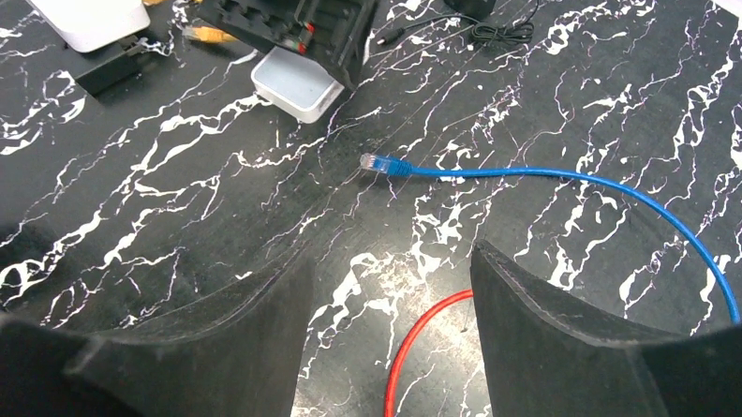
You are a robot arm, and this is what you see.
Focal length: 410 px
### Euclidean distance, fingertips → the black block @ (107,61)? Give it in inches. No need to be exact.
14 inches

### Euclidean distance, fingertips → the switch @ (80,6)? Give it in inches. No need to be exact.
14 inches

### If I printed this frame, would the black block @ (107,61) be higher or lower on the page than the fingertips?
higher

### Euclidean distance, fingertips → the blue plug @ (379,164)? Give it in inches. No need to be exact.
7 inches

